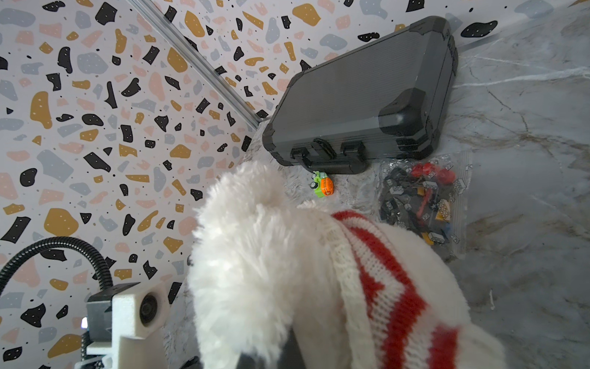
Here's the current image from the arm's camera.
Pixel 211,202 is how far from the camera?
100 millimetres
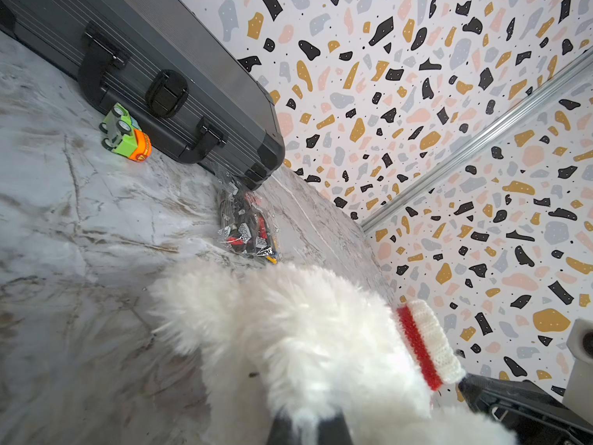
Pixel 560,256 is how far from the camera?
636 millimetres
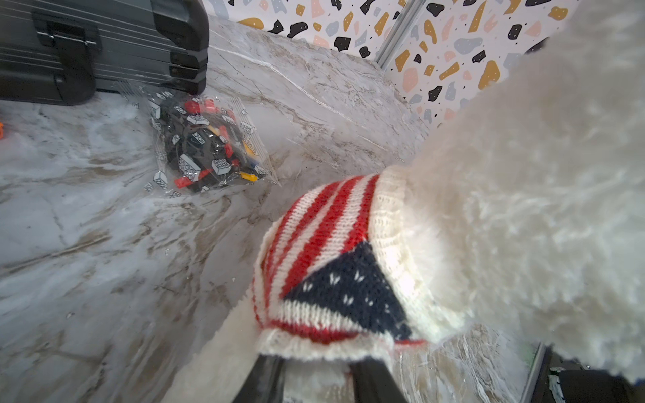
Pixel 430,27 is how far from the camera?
627 millimetres
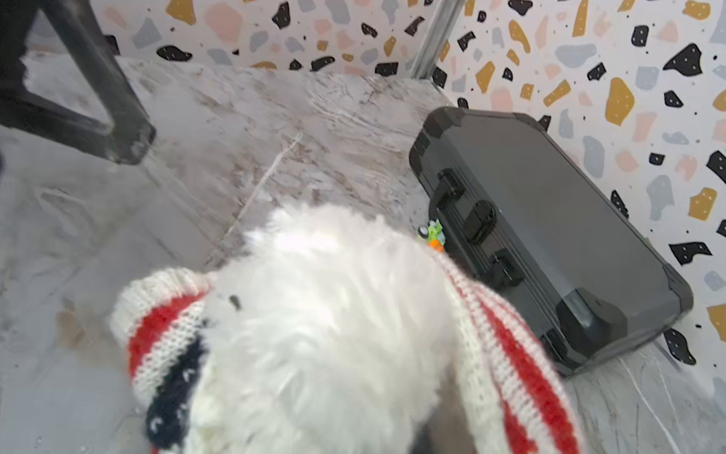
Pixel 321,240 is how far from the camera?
101 millimetres
